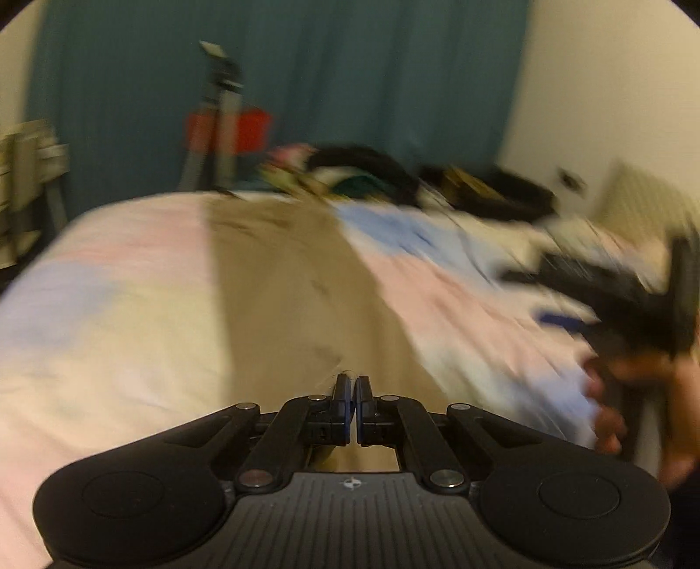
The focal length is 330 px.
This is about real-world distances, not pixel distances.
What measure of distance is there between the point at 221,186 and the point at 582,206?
1.833m

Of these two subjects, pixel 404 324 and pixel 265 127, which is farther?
pixel 265 127

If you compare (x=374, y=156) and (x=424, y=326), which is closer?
(x=424, y=326)

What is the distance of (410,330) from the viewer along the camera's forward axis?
40.3cm

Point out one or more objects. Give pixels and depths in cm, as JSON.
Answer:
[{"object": "pastel bed sheet", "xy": [109, 314], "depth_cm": 31.2}, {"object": "tan garment", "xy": [280, 280], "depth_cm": 44.5}]

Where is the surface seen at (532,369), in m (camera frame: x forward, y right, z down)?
(0.380, 0.232, 0.092)

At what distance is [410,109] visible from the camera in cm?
164.9

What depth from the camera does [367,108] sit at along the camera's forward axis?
5.293 ft

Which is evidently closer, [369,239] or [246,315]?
[246,315]

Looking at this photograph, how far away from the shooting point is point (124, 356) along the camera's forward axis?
0.894 ft

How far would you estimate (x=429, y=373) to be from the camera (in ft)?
1.133

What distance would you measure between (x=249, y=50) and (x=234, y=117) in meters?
0.665

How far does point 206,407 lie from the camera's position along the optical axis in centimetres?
25.9

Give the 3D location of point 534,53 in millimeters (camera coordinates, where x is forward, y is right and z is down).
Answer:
(1474, 1205, -1658)

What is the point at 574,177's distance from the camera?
4.852 feet

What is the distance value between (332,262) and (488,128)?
1.929m

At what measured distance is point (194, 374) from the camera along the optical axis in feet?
0.939

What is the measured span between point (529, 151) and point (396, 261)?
185.9 cm
